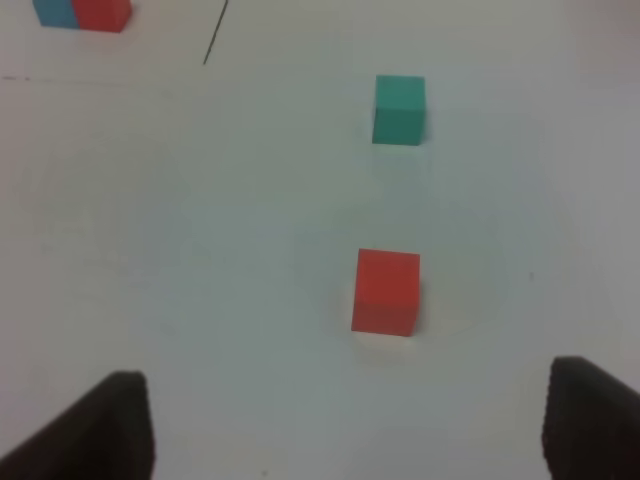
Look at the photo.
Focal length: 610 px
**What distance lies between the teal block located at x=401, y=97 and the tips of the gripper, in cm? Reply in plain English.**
Right now, the teal block located at x=401, y=97 is 41.1 cm from the gripper tips.

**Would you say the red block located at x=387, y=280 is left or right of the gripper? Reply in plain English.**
Relative to the gripper, the red block located at x=387, y=280 is on the right.

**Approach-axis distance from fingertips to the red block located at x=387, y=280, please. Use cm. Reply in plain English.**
In the pointing direction, the distance still to close between the jaws and the red block located at x=387, y=280 is 24.2 cm.

